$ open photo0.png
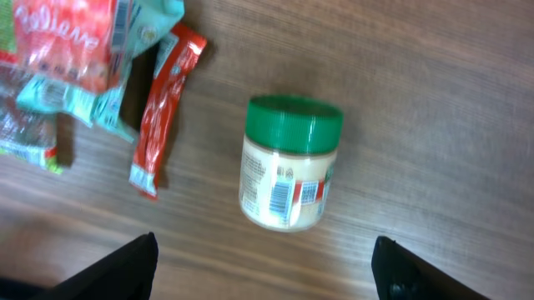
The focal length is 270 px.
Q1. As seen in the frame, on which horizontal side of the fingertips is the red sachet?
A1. Left

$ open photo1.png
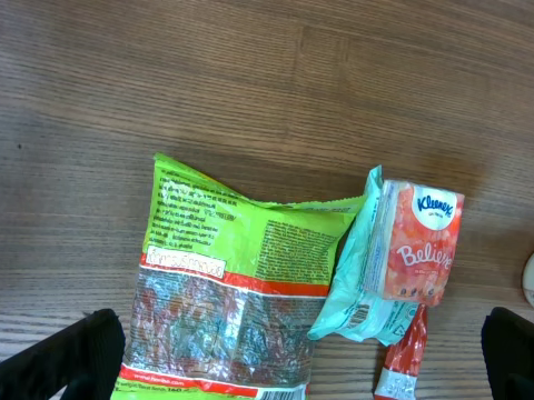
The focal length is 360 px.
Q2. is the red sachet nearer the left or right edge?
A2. Right

